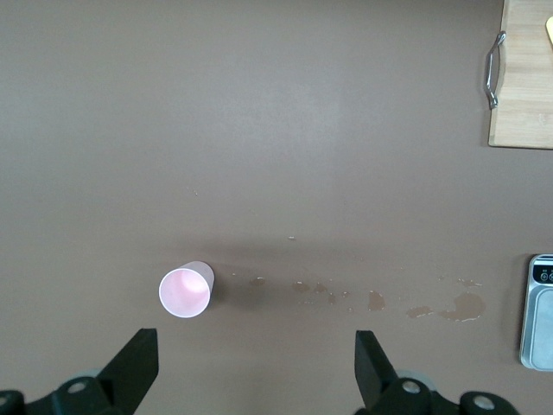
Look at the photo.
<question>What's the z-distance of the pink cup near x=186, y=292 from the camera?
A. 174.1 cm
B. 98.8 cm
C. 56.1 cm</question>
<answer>C</answer>
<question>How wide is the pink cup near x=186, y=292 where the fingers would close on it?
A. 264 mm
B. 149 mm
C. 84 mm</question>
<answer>C</answer>
